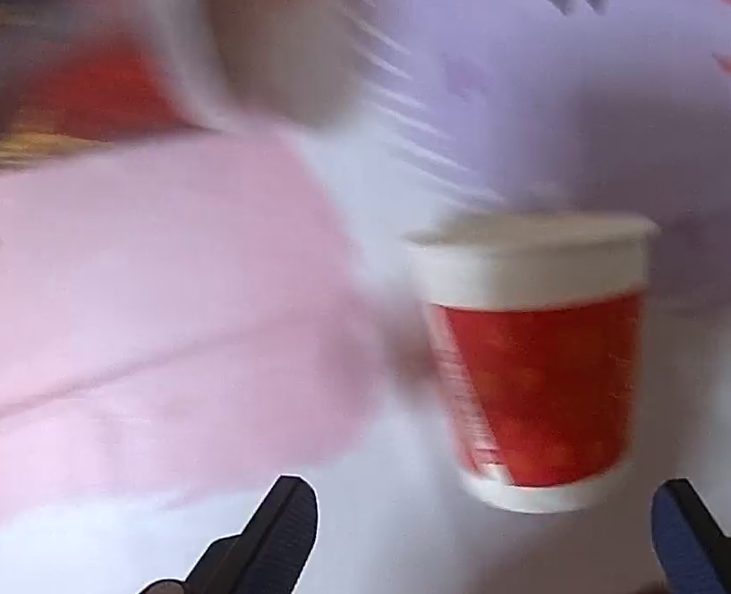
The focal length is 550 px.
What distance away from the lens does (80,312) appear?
0.203 m

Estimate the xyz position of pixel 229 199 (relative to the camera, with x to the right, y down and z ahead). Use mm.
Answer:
(-54, -38, 207)

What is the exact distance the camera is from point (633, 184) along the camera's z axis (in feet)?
0.718

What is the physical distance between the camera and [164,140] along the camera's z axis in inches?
8.04

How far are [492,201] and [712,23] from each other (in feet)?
0.543

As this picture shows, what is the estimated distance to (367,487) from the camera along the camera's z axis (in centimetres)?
21.3

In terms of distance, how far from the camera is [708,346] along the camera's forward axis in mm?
224

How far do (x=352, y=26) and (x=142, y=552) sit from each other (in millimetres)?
235

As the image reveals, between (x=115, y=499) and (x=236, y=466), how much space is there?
0.192 feet

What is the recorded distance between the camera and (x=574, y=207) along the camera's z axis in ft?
0.712

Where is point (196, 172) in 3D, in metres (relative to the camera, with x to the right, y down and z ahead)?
(-0.068, -0.049, 0.206)

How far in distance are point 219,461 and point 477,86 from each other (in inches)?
7.22

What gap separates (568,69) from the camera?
0.706 feet

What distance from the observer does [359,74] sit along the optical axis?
209 mm
